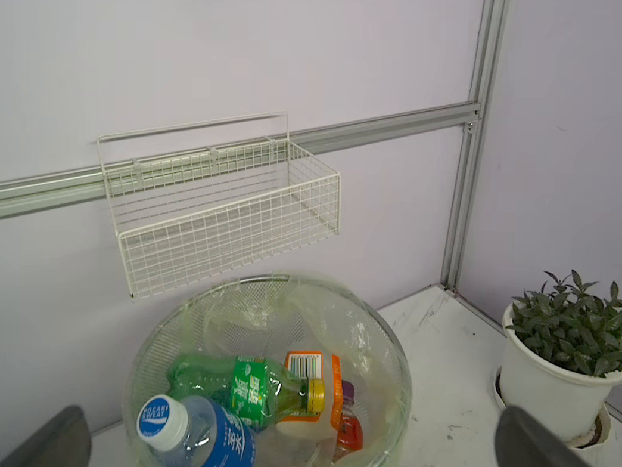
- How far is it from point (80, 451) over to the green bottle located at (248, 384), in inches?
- 12.6 inches
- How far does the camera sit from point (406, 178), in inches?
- 31.9 inches
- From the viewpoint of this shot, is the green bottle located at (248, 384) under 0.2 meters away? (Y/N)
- N
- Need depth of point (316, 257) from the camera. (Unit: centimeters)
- 76.9 centimeters
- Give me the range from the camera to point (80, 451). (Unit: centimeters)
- 9.3 centimeters
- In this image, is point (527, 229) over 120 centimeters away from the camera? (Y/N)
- N
